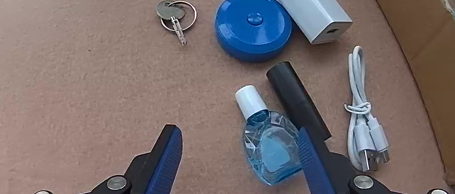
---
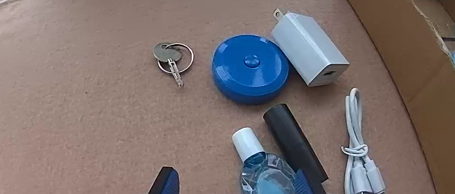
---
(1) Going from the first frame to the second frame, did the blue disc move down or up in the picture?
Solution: Down.
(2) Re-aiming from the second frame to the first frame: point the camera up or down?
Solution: Down.
